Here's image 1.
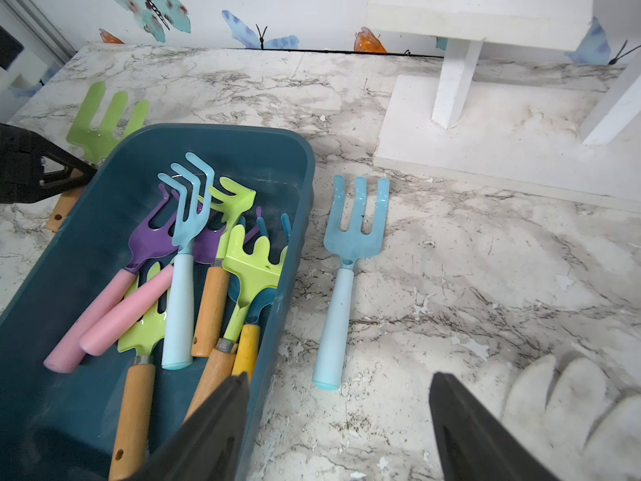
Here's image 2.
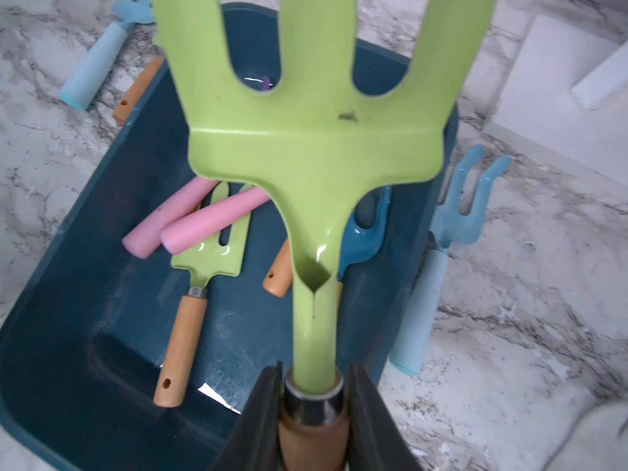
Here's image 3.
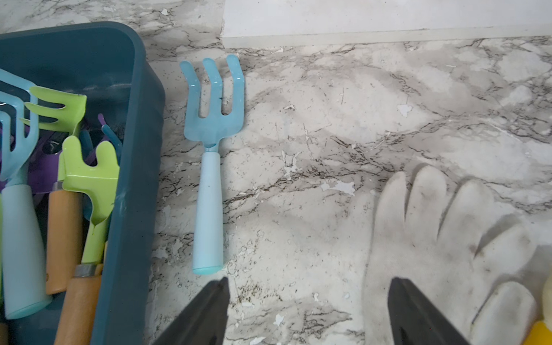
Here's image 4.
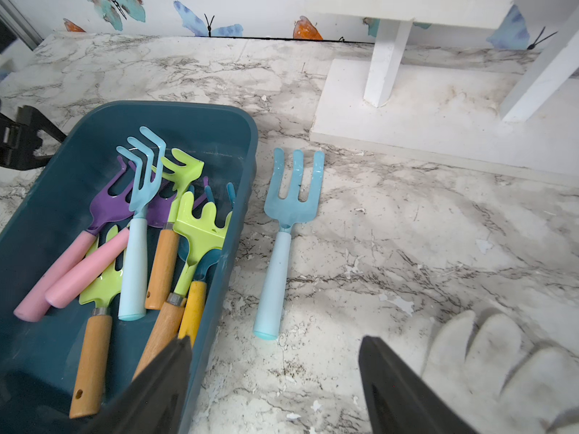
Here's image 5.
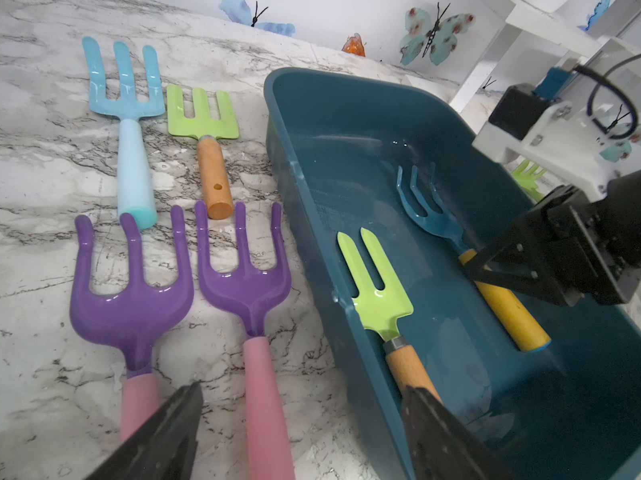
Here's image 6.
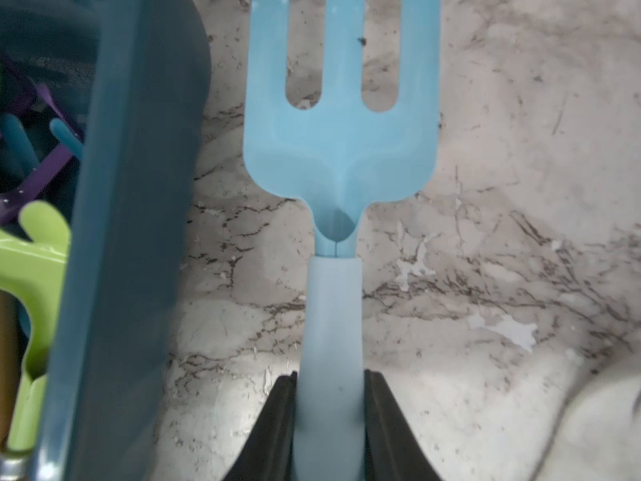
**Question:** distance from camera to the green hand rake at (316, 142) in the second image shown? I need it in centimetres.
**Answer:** 7.5 centimetres.

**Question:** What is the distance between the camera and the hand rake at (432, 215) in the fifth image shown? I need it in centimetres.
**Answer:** 32.1 centimetres.

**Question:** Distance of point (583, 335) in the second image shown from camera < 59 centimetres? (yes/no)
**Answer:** Yes.

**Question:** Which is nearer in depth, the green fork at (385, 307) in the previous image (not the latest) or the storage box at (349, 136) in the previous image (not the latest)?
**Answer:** The green fork.

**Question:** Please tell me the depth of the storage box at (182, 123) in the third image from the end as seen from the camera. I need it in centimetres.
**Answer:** 30.5 centimetres.

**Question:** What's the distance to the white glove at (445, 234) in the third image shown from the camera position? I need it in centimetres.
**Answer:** 20.8 centimetres.

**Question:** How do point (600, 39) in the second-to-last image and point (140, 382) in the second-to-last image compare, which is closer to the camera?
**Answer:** Point (140, 382) in the second-to-last image.

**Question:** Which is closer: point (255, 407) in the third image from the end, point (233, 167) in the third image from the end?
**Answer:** Point (255, 407) in the third image from the end.

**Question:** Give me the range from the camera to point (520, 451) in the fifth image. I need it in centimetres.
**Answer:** 19.3 centimetres.

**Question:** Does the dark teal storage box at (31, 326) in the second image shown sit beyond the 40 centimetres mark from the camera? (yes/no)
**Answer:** No.

